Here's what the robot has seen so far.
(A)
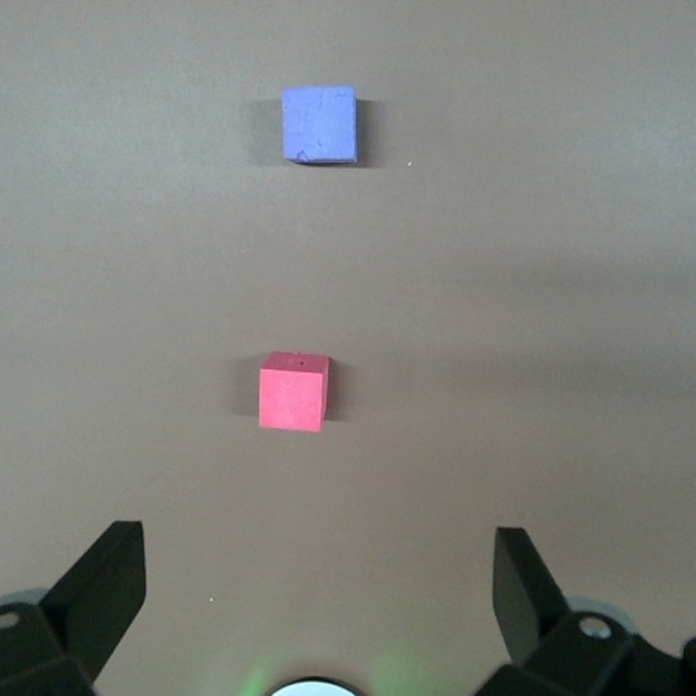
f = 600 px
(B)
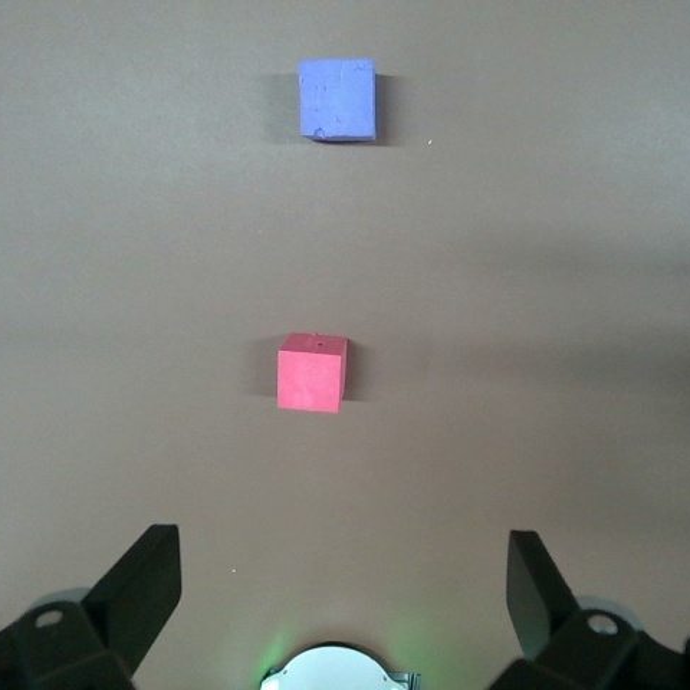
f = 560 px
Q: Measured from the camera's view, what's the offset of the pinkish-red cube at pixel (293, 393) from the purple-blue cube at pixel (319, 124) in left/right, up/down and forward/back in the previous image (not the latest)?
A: 2.8 cm left, 23.4 cm down, 5.4 cm forward.
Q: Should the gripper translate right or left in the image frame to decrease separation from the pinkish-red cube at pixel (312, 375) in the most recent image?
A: Left.
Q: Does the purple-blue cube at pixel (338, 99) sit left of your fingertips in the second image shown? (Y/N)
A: Y.
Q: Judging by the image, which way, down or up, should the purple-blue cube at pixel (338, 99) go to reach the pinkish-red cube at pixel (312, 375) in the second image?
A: Down.
